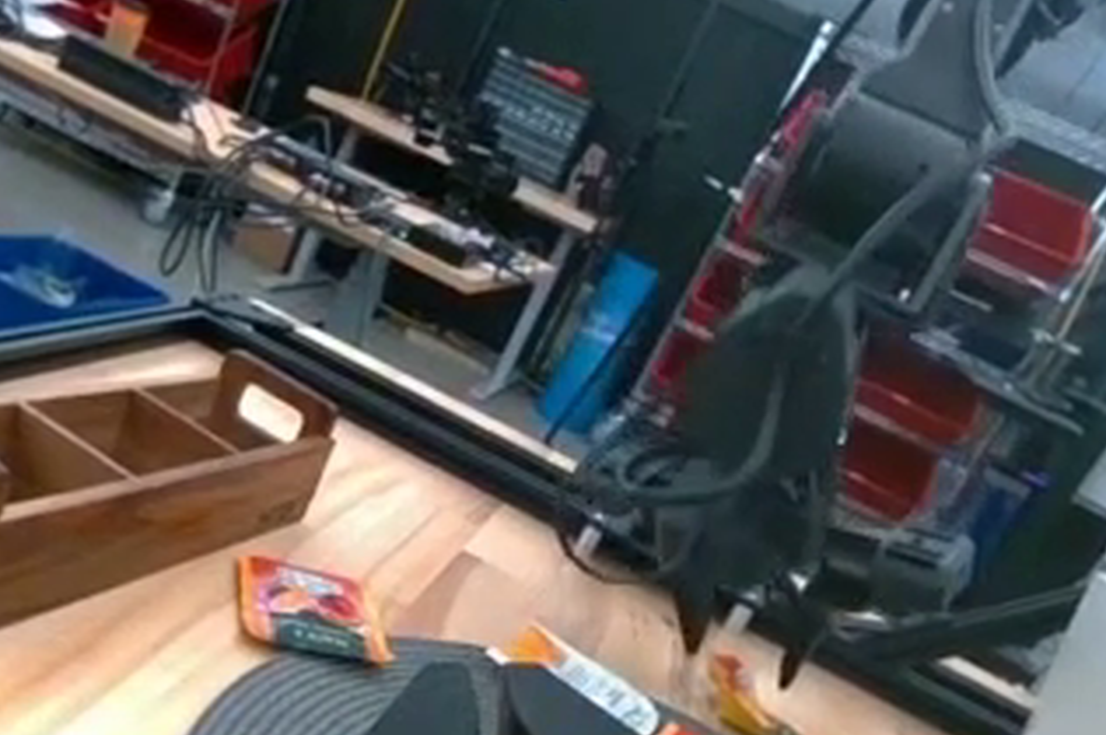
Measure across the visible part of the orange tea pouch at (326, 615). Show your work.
Real size ≈ 6.6 cm
Edges: (239, 593), (381, 630)
Apparent size = √((381 - 239)² + (630 - 593)²) = 147 px
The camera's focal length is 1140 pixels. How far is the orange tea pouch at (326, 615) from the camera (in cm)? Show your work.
Depth = focal length · real size / apparent size = 1140 · 6.6 / 147 = 51.2 cm
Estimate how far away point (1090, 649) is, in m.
0.597
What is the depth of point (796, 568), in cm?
52.3
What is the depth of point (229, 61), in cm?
479.4
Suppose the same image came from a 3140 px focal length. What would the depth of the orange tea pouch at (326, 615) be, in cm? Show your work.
Depth = focal length · real size / apparent size = 3140 · 6.6 / 147 = 141.0 cm
